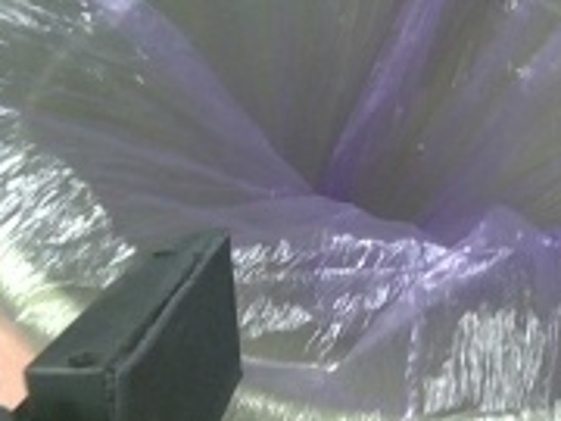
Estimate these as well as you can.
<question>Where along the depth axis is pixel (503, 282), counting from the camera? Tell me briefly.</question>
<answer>Maybe 12.4 centimeters.</answer>
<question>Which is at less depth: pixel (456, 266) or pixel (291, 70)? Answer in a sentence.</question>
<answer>Pixel (456, 266) is nearer the lens.</answer>
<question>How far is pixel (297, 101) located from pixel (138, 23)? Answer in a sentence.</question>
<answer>I get 8.4 centimeters.</answer>
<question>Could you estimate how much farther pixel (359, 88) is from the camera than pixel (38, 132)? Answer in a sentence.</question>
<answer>I'd say 12.0 centimeters.</answer>
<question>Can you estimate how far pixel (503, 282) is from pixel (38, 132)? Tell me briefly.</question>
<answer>Roughly 9.9 centimeters in a straight line.</answer>
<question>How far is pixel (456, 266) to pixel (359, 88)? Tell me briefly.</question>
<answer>Looks like 15.4 centimeters.</answer>
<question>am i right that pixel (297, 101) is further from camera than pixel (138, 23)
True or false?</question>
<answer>true</answer>
